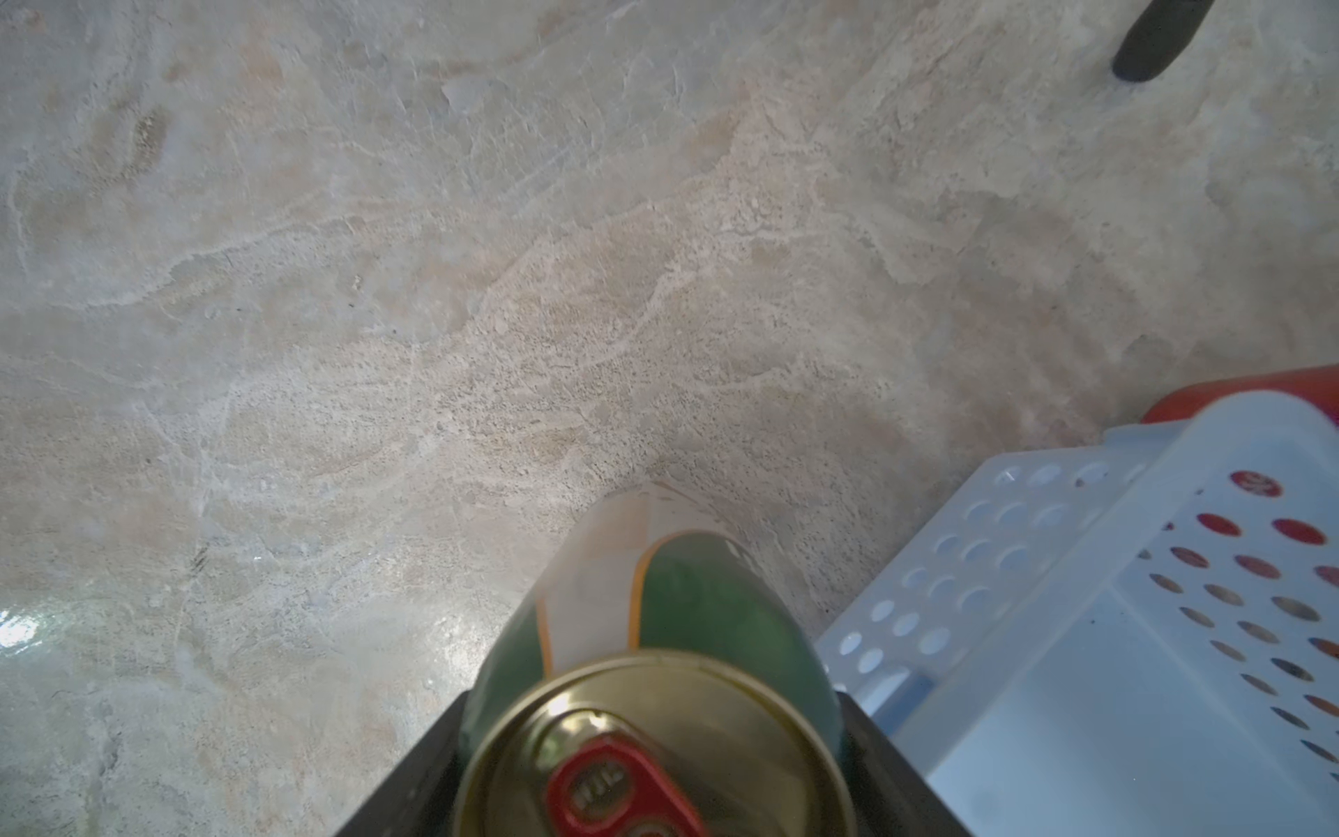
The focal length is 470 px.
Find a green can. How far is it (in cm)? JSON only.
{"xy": [630, 655], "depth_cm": 6.1}
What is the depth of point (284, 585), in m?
0.182
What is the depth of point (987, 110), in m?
0.184
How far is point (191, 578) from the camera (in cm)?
18.2
